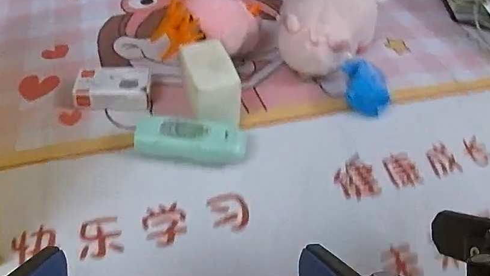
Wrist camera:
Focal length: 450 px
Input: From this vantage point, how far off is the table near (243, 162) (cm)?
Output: Maybe 27.7 cm.
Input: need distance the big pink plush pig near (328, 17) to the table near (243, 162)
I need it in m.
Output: Around 0.121 m, point to point.
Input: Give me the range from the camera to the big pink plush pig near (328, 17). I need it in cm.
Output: 29.8 cm from the camera.
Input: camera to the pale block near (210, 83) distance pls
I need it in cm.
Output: It's roughly 27.1 cm from the lens.
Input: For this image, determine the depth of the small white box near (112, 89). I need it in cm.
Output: Its depth is about 30.6 cm.
